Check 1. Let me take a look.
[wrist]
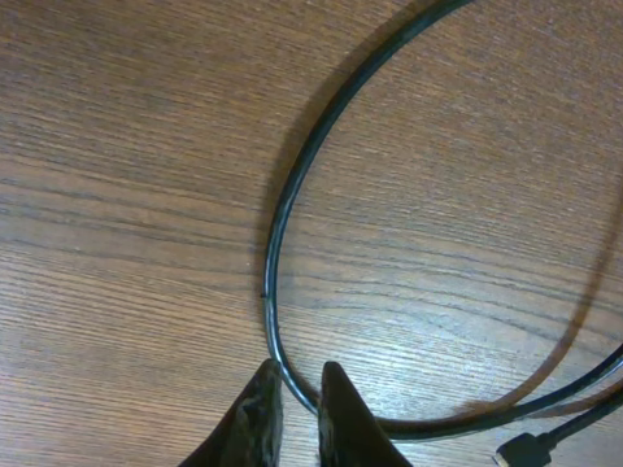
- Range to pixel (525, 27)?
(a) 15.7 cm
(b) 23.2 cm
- (a) 15.7 cm
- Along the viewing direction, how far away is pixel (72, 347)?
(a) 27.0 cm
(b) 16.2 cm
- (b) 16.2 cm
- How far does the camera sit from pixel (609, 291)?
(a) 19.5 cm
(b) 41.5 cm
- (a) 19.5 cm
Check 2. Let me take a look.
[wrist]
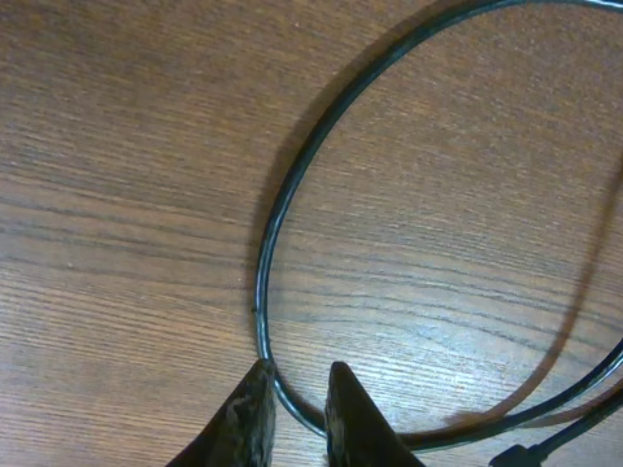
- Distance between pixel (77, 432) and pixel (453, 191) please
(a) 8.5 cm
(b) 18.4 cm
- (b) 18.4 cm
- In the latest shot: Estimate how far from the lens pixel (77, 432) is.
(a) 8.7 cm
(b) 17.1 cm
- (b) 17.1 cm
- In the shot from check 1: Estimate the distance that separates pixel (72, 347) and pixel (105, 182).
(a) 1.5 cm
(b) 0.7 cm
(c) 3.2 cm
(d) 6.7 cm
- (d) 6.7 cm
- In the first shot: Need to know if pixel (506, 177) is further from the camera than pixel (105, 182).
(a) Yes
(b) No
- (a) Yes
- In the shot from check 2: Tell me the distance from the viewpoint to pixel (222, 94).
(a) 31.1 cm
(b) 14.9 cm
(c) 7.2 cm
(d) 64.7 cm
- (b) 14.9 cm
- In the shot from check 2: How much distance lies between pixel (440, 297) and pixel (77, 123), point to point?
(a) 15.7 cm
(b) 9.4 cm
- (a) 15.7 cm
